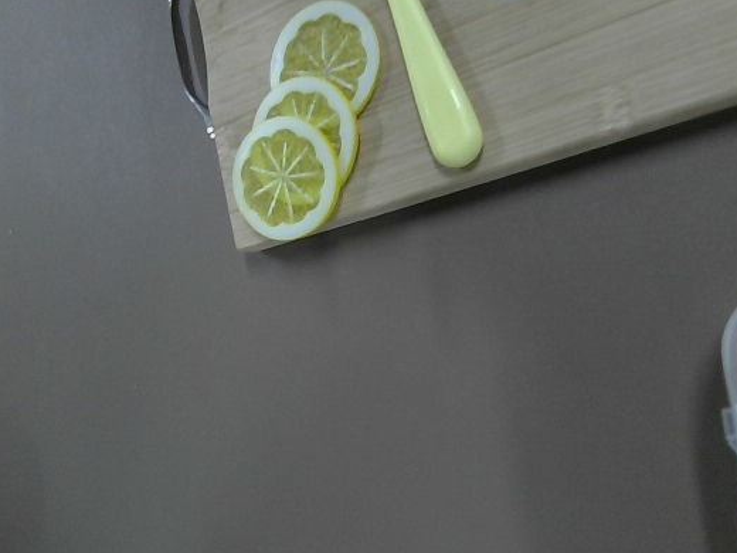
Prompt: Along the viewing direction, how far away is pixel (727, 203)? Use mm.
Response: About 250 mm.

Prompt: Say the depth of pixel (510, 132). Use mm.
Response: About 268 mm.

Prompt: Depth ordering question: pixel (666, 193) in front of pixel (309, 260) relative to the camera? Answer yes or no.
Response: Yes.

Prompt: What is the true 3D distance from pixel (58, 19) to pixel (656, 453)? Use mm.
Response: About 414 mm.

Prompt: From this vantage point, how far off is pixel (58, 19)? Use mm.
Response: About 407 mm.

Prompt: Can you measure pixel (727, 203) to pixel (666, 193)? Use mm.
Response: About 21 mm.

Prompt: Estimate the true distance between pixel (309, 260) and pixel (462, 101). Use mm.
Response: About 112 mm.

